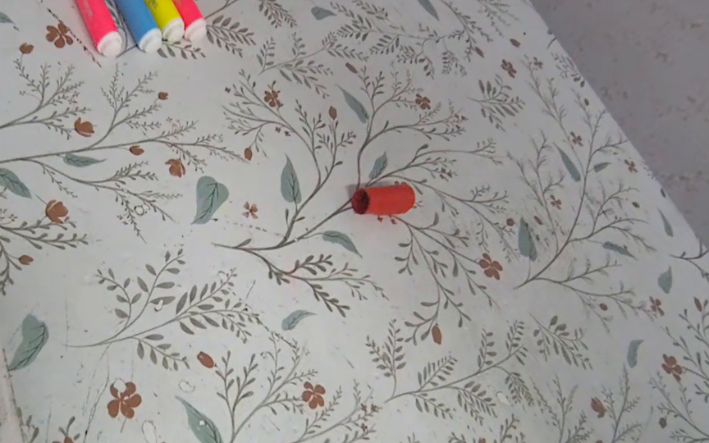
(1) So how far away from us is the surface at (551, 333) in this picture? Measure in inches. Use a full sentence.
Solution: The distance between the camera and the surface at (551, 333) comes out to 17.3 in.
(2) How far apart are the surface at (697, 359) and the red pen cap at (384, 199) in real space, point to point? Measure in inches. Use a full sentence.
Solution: The surface at (697, 359) and the red pen cap at (384, 199) are 11.4 in apart.
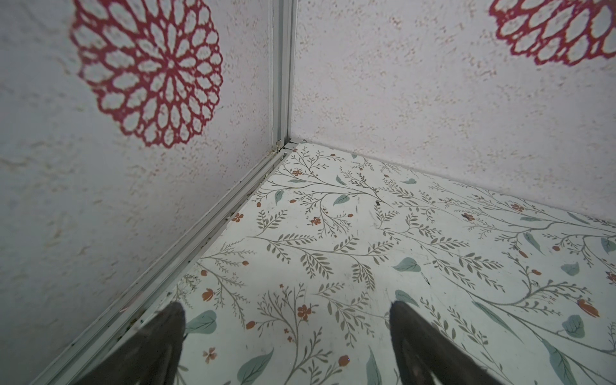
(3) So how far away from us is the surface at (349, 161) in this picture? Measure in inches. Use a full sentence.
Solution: The distance between the camera and the surface at (349, 161) comes out to 16.1 in.
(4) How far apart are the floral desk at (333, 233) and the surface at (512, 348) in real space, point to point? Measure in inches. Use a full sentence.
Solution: The floral desk at (333, 233) and the surface at (512, 348) are 7.3 in apart.
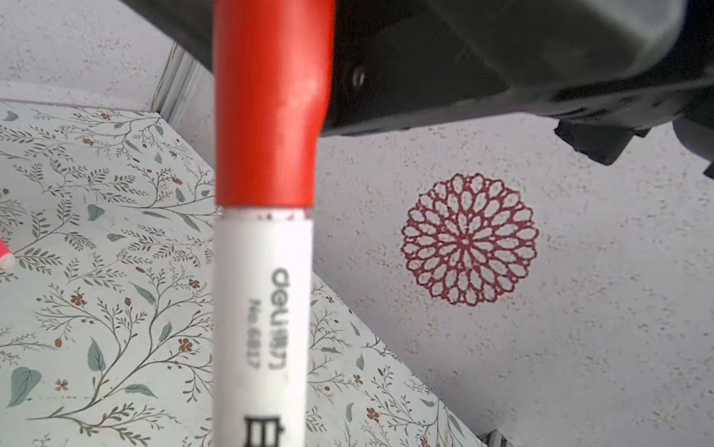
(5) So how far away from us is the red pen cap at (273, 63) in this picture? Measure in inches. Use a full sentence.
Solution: The distance between the camera and the red pen cap at (273, 63) comes out to 2.4 in.
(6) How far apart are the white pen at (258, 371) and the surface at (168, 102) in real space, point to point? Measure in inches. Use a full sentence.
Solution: The white pen at (258, 371) and the surface at (168, 102) are 31.8 in apart.
